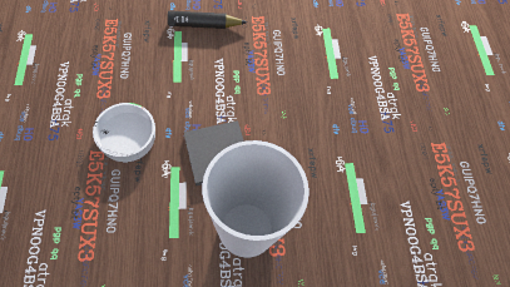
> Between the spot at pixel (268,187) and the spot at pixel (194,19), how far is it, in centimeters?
22.8
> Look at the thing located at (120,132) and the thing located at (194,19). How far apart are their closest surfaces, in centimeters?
11.5
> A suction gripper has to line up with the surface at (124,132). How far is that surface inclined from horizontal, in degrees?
0
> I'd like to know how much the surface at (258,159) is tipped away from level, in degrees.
84
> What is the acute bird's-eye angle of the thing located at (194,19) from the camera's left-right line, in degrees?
2
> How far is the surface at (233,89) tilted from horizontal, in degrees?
0
